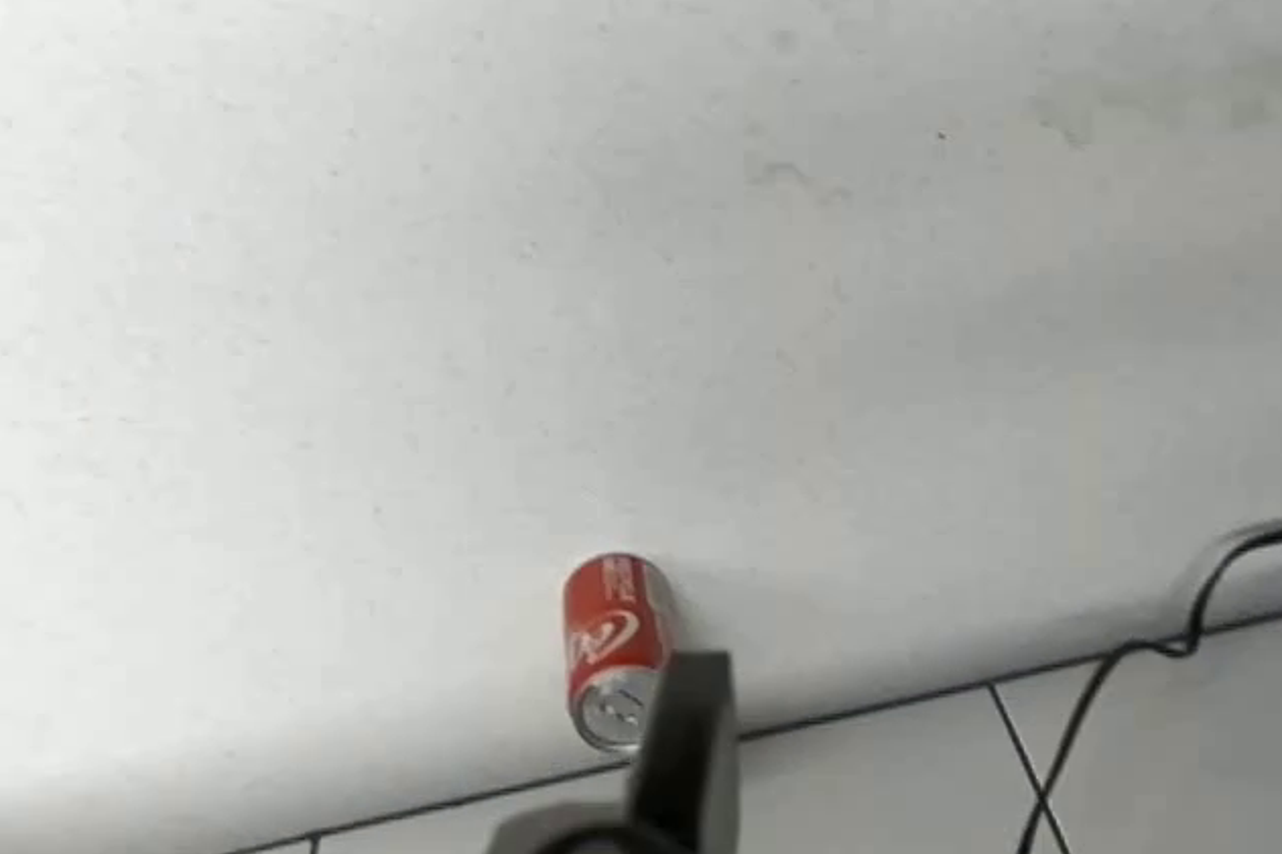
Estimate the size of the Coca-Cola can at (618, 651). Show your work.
True size ≈ 10.5 cm
Edge pixels: (614, 553), (623, 750)
Apparent size = √((623 - 614)² + (750 - 553)²) = 197 px
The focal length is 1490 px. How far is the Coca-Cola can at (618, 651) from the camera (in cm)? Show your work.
Depth = focal length × true size / apparent size = 1490 × 10.5 / 197 = 79.4 cm
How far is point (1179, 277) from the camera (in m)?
0.756
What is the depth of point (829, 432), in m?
0.772
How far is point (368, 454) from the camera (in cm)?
73.4
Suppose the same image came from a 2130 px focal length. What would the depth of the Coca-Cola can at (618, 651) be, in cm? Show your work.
Depth = focal length × true size / apparent size = 2130 × 10.5 / 197 = 113.5 cm
